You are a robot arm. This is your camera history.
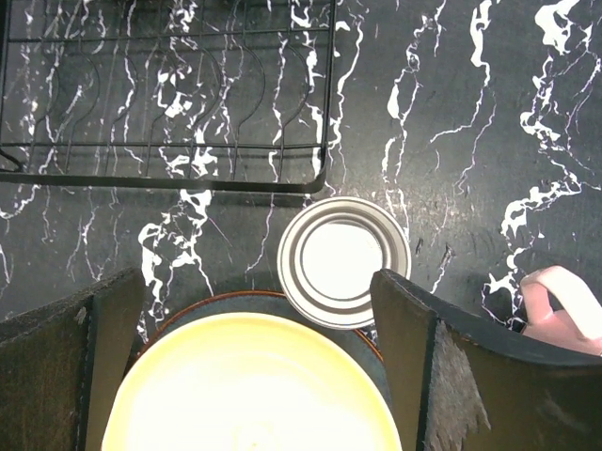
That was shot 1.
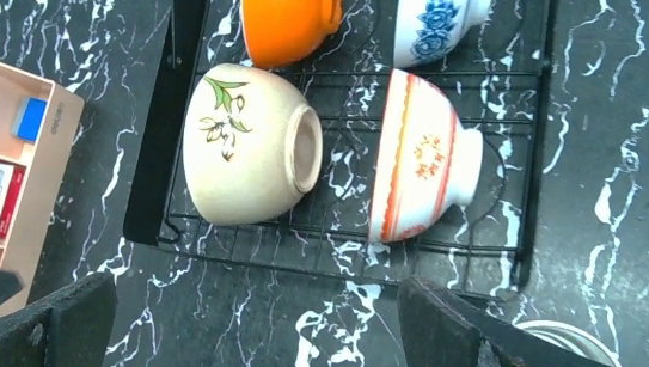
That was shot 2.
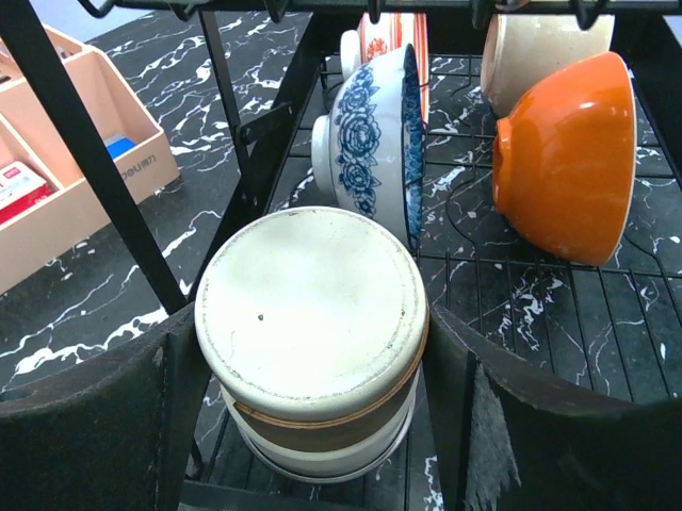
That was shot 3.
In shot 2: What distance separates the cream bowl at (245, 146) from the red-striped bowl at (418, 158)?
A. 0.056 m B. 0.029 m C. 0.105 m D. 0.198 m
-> C
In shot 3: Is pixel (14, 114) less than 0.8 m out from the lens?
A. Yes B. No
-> A
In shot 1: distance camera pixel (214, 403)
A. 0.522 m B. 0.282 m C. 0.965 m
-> B
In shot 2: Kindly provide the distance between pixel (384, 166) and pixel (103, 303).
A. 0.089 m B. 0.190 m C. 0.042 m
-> B
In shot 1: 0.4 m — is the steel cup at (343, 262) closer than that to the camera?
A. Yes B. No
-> A
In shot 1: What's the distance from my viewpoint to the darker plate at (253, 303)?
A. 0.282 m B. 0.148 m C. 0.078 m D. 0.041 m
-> A
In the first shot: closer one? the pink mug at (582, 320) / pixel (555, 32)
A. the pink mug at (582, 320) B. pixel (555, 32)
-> A
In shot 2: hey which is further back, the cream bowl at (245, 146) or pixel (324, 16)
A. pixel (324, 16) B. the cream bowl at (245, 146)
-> A
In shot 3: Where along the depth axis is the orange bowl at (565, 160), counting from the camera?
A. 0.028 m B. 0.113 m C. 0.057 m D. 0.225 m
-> D
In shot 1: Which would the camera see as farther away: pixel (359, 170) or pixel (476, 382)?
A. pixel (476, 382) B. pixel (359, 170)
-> B
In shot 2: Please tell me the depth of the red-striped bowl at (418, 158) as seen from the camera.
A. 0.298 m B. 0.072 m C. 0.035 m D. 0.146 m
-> A
